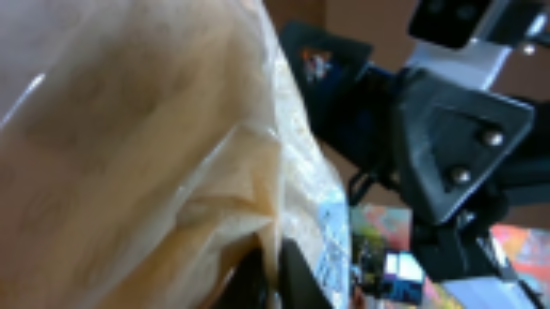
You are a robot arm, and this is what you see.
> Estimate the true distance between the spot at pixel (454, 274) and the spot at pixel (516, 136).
~164 millimeters
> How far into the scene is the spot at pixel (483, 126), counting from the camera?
~115 millimeters
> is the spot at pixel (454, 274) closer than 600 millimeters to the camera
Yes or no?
yes
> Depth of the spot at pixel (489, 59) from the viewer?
~147 millimeters
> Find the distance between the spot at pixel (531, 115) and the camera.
~116 millimeters
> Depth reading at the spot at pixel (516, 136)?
~119 millimeters
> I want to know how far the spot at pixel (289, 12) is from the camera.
~588 millimeters
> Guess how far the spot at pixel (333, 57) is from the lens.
~172 millimeters
